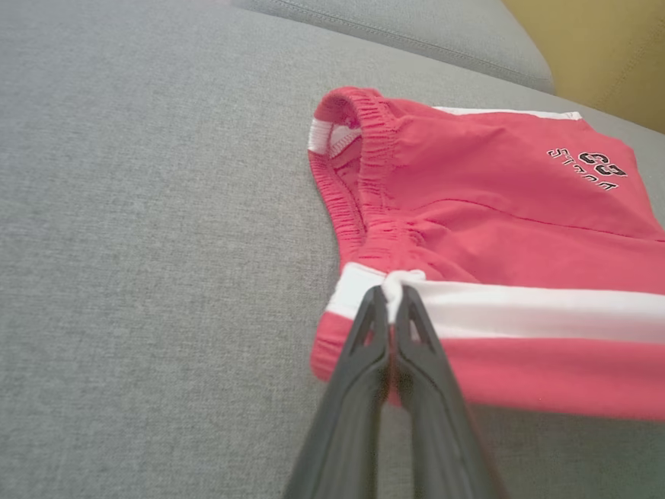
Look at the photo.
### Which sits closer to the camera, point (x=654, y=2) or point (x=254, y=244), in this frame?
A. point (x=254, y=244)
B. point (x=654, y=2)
A

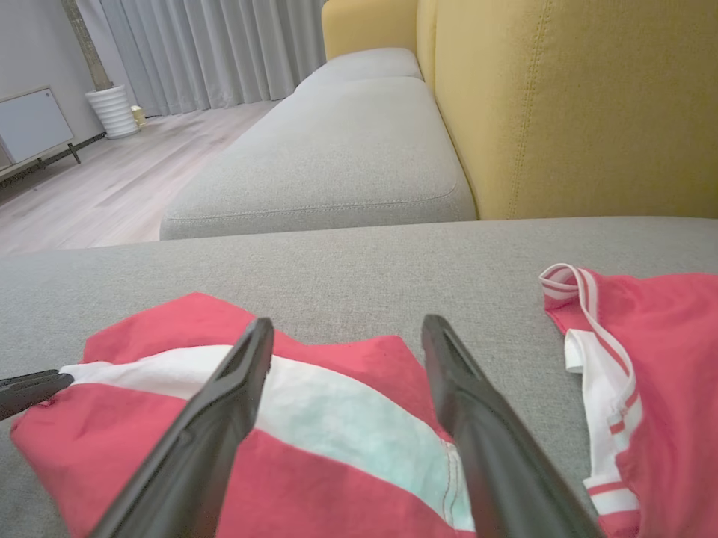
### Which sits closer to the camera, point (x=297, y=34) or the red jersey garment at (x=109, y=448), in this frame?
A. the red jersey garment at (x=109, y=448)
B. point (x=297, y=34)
A

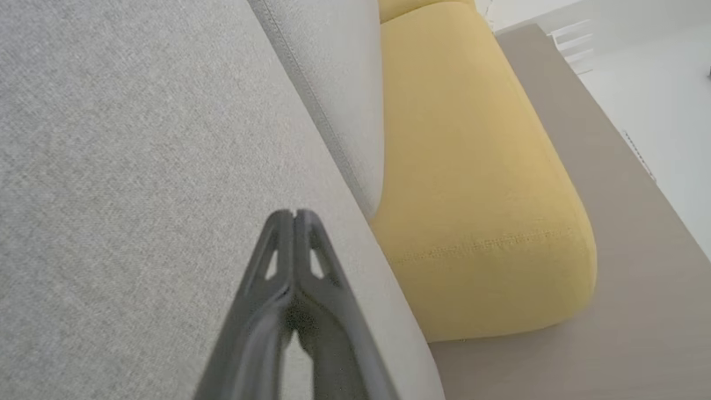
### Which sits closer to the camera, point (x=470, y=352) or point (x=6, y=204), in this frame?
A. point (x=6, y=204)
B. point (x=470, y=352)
A

